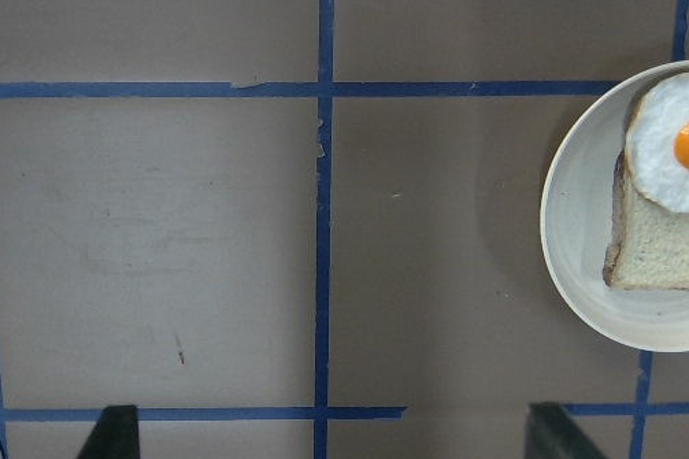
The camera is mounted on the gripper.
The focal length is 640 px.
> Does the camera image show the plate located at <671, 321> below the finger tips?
No.
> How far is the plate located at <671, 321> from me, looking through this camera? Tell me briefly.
Around 17.9 in.
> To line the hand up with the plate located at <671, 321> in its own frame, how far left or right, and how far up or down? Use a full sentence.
The gripper should go 10.6 in to the right and 2.7 in down.
